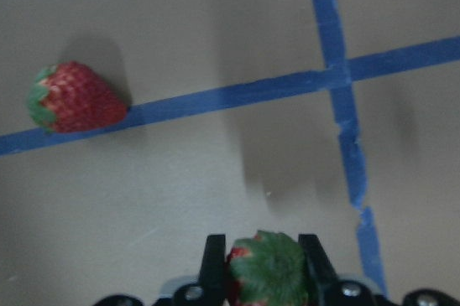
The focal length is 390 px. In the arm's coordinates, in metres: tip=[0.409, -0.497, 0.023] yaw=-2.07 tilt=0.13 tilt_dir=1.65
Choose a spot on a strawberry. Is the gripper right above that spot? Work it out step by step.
Strawberry: pixel (69, 100)
Where the gripper would land: (261, 258)
Error right in the image ~ -0.074 m
Error up in the image ~ 0.068 m
Image right, in the arm's axes = (cos(yaw), sin(yaw)) = (cos(-2.07), sin(-2.07)) = (-0.479, -0.878)
Image up, in the arm's axes = (-sin(yaw), cos(yaw)) = (0.878, -0.479)
Move = error right * image right + error up * image up = -0.074 * (-0.479, -0.878) + 0.068 * (0.878, -0.479) = (0.095, 0.032) m
Target = tip + move = (0.409, -0.497) + (0.095, 0.032) = (0.504, -0.465) m
Distance to move = sqrt(0.095**2 + 0.032**2) = 0.100 m
Lined up (within 0.02 m)? 0.100 >= 0.02, so no
